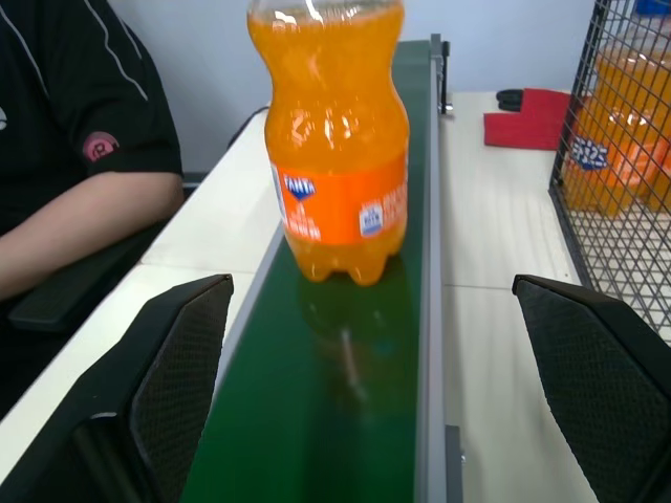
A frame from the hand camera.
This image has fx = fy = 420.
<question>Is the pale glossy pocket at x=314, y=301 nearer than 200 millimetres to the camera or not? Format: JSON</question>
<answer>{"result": null}</answer>
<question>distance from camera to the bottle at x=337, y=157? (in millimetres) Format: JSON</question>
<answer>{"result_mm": 164}</answer>
